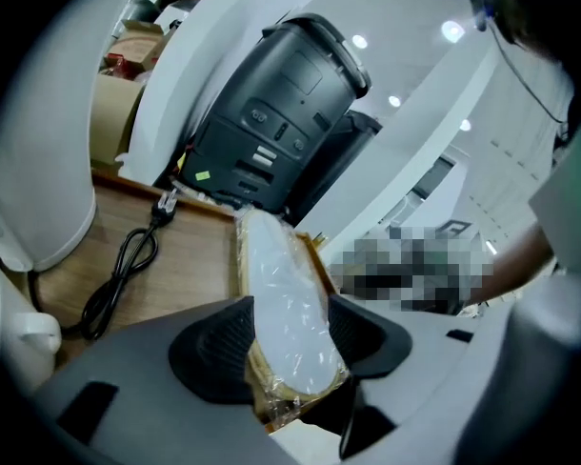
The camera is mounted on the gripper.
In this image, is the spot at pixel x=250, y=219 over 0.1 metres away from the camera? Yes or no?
yes

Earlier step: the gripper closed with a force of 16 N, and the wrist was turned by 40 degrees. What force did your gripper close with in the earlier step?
The gripper closed with a force of 16 N.

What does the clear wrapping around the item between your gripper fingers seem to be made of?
Thin clear plastic

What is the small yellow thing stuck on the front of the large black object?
It looks like a small yellow sticker or label.

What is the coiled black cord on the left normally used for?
Supplying electrical power

